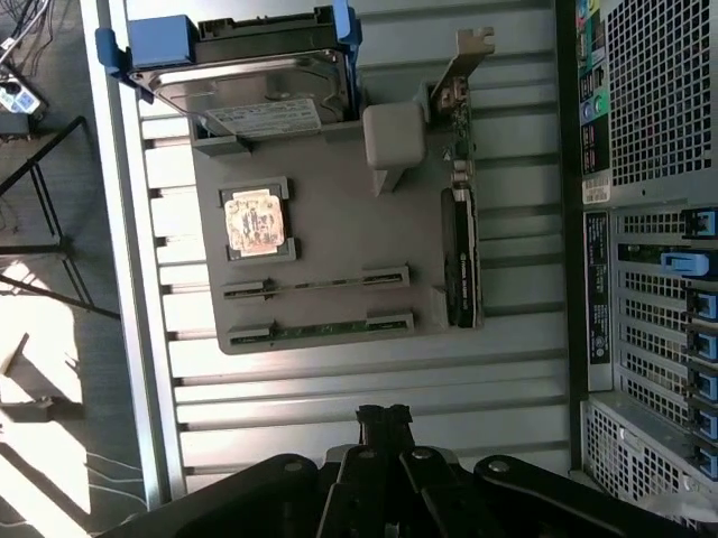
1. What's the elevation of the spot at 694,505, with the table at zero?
13.6 centimeters
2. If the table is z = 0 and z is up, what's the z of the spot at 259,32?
15.6 centimeters
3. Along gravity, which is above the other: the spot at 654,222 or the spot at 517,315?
the spot at 654,222
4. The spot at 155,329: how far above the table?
0.0 centimeters
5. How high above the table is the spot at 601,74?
5.0 centimeters
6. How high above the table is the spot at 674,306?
8.8 centimeters
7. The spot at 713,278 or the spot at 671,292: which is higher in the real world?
the spot at 713,278
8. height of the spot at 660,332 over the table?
7.4 centimeters
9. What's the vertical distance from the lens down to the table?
36.1 centimeters
